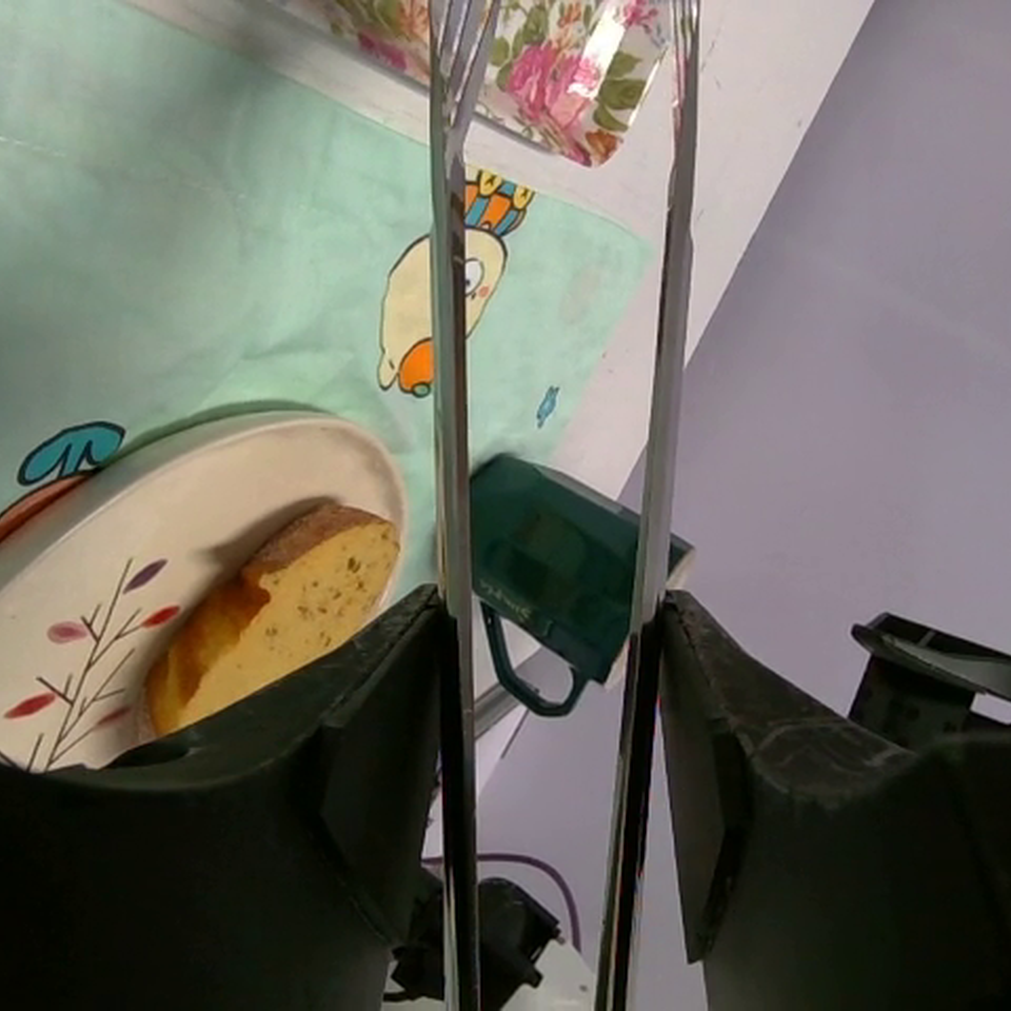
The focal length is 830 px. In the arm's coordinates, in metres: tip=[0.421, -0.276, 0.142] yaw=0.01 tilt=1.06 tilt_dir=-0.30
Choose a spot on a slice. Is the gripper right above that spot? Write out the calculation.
Slice: pixel (314, 584)
Spot straight below the gripper: (81, 331)
Error right in the picture ≈ -0.007 m (measured in the arm's xy plane; from this camera angle, the point appears right of the landing spot)
Error up in the picture ≈ -0.107 m
Picture right, in the arm's axes = (cos(yaw), sin(yaw)) = (cos(0.01), sin(0.01)) = (1.000, 0.010)
Picture up, in the arm's axes = (-sin(yaw), cos(yaw)) = (-0.010, 1.000)
Move = error right · picture right + error up · picture up = -0.007 · (1.000, 0.010) + (-0.107) · (-0.010, 1.000) = (-0.006, -0.107) m
New position = tip + move = (0.421, -0.276) + (-0.006, -0.107) = (0.415, -0.383) m
Length of the move = √((-0.006)² + (-0.107)²) = 0.107 m
Lined up (within 0.02 m)? 0.107 ≥ 0.02, so no
